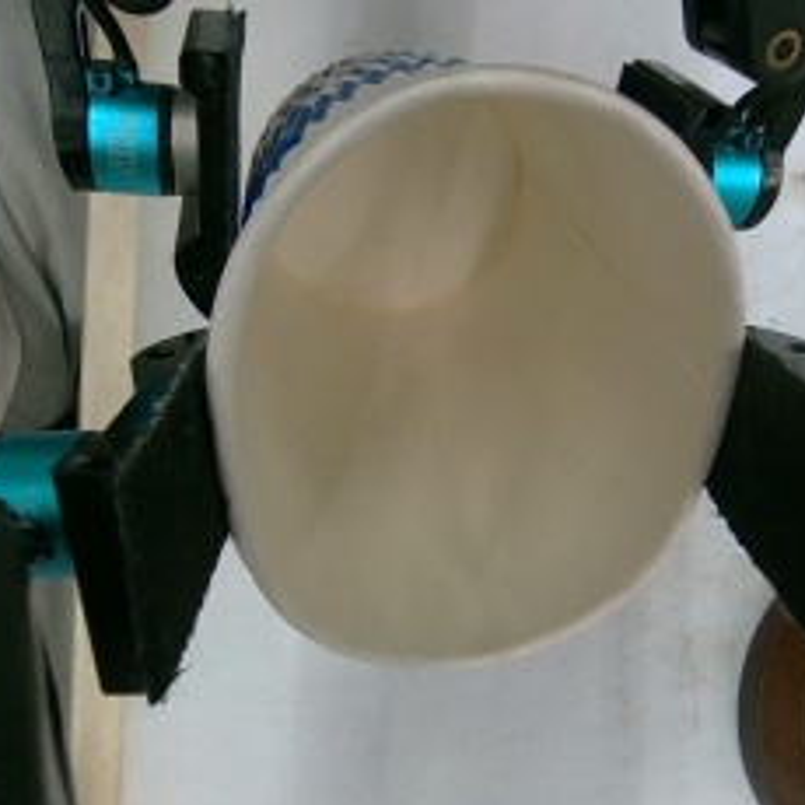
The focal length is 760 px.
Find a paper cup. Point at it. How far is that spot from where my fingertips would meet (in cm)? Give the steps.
Where the fingertips would meet: at (473, 463), depth ≈ 11.2 cm
Paper cup: at (477, 316), depth ≈ 15.0 cm
Ahead = object depth − fingertip depth = 15.0 − 11.2 = 3.8 cm
Right of the fingertips ≈ 0.4 cm
Down from the fingertips ≈ -2.7 cm
Distance = √(ahead² + right² + down²) = √(3.8² + 0.4² + (-2.7)²) = 4.7 cm
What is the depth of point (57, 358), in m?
0.301
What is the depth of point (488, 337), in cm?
14.5
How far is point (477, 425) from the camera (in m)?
0.132
